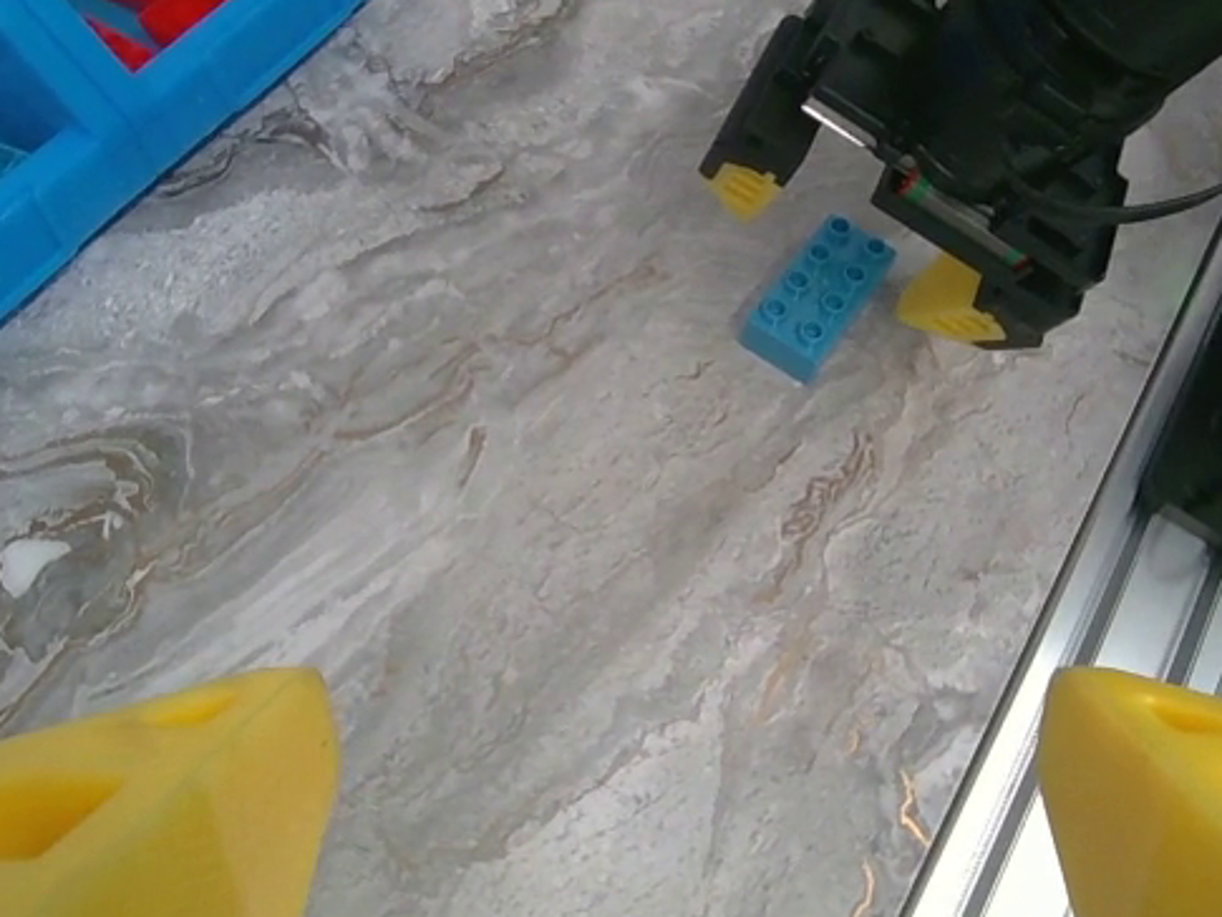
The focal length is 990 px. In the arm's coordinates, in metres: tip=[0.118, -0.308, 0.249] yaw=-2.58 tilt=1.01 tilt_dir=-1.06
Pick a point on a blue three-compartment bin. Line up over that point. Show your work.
Blue three-compartment bin: pixel (258, 8)
Spot straight below the gripper: (625, 894)
Error right in the picture ~ -0.152 m
Error up in the picture ~ 0.295 m
Picture right, in the arm's axes = (cos(yaw), sin(yaw)) = (cos(-2.58), sin(-2.58)) = (-0.846, -0.533)
Picture up, in the arm's axes = (-sin(yaw), cos(yaw)) = (0.533, -0.846)
Move = error right * picture right + error up * picture up = -0.152 * (-0.846, -0.533) + 0.295 * (0.533, -0.846) = (0.286, -0.169) m
New position = tip + move = (0.118, -0.308) + (0.286, -0.169) = (0.404, -0.477) m
Distance to move = sqrt(0.286**2 + (-0.169)**2) = 0.332 m
Lined up to begin with (within 0.02 m)? 0.332 >= 0.02, so no
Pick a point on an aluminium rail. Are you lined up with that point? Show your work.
Aluminium rail: pixel (1137, 605)
Spot straight below the gripper: (625, 894)
Error right in the picture ~ 0.178 m
Error up in the picture ~ 0.089 m
Picture right, in the arm's axes = (cos(yaw), sin(yaw)) = (cos(-2.58), sin(-2.58)) = (-0.846, -0.533)
Picture up, in the arm's axes = (-sin(yaw), cos(yaw)) = (0.533, -0.846)
Move = error right * picture right + error up * picture up = 0.178 * (-0.846, -0.533) + 0.089 * (0.533, -0.846) = (-0.103, -0.170) m
New position = tip + move = (0.118, -0.308) + (-0.103, -0.170) = (0.015, -0.478) m
Distance to move = sqrt((-0.103)**2 + (-0.170)**2) = 0.199 m
Lined up (within 0.02 m)? 0.199 >= 0.02, so no
